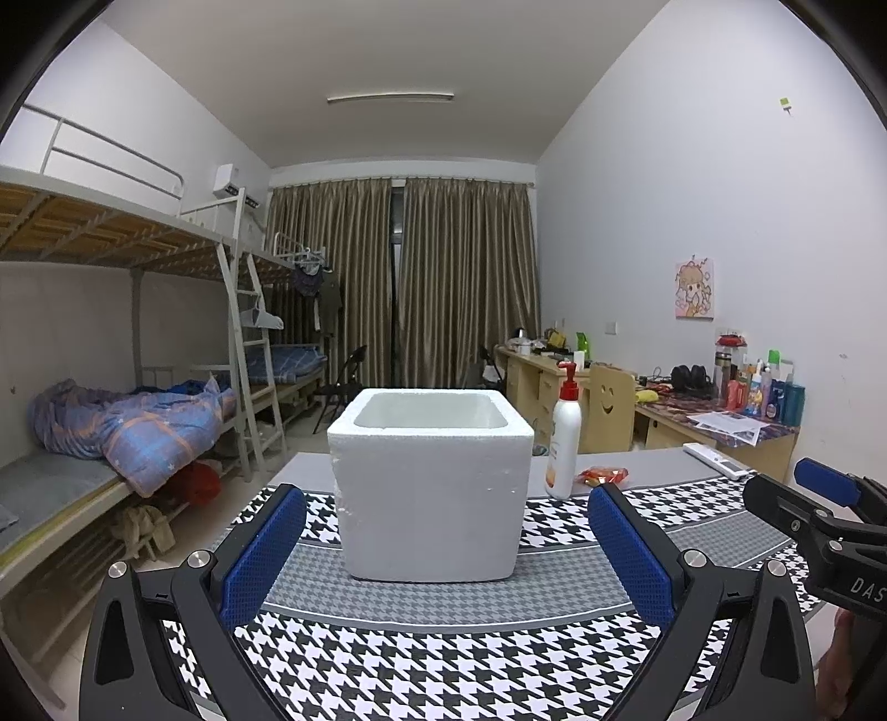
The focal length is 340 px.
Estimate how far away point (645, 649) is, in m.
0.186
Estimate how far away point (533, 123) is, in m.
2.668
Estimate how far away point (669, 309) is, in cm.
157.3
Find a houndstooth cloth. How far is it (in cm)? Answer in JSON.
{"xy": [422, 660], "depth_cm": 20.2}
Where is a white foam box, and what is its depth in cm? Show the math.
Location: (433, 488)
Endpoints: (334, 485), (528, 485)
Size in the image = 528 - 334 = 194 px
Physical size ≈ 16.6 cm
Depth = focal length × physical size / size in the image = 340 × 16.6 / 194 = 29.1 cm
